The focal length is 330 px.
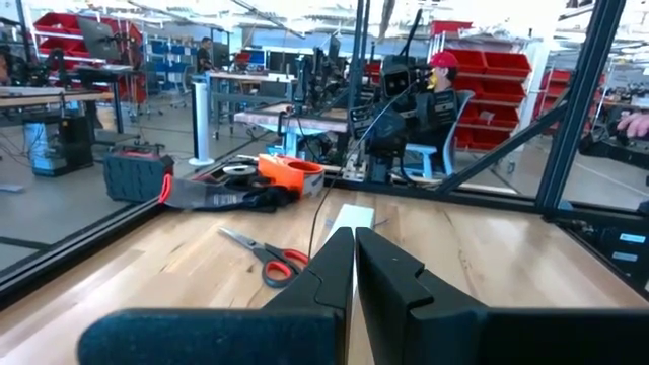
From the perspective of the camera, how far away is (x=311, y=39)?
3.94 m

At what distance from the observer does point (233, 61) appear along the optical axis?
4214 millimetres

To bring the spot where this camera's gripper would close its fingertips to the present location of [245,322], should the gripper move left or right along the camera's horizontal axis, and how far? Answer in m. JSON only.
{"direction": "left", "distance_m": 0.019}

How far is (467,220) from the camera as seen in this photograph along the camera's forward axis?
25.19 inches

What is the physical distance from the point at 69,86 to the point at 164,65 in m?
1.28

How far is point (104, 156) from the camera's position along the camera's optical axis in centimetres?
284.3

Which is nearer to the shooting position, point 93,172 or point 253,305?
point 253,305

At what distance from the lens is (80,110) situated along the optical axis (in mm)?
3522

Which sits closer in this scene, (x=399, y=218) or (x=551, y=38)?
(x=399, y=218)

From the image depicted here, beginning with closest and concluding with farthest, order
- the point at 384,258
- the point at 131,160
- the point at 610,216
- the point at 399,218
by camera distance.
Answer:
the point at 384,258
the point at 399,218
the point at 610,216
the point at 131,160

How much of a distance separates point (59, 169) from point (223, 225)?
3837 mm

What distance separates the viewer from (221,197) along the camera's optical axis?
619 mm

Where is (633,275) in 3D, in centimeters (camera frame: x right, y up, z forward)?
(65.6, -19.1, 69.6)

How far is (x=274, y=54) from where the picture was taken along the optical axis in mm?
3882

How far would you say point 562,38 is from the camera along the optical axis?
356.5 centimetres

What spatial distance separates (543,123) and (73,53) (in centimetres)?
461.3

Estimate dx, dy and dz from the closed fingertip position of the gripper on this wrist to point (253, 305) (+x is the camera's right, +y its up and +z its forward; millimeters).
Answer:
(-92, -114, 255)

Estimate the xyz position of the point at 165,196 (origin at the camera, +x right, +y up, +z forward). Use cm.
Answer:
(-27.6, -1.7, 56.1)

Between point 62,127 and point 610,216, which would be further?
point 62,127

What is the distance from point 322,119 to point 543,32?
2.98 m

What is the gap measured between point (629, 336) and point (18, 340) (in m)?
0.43

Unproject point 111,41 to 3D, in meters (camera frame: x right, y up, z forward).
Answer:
(-2.409, 1.618, 3.628)

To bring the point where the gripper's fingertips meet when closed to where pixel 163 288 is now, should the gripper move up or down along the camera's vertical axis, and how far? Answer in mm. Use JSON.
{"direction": "down", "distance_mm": 100}

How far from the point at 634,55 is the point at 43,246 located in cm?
563.5

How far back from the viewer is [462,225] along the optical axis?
616mm

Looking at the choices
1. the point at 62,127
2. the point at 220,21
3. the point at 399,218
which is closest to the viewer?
the point at 399,218

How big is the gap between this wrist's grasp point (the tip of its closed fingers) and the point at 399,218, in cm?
53.1
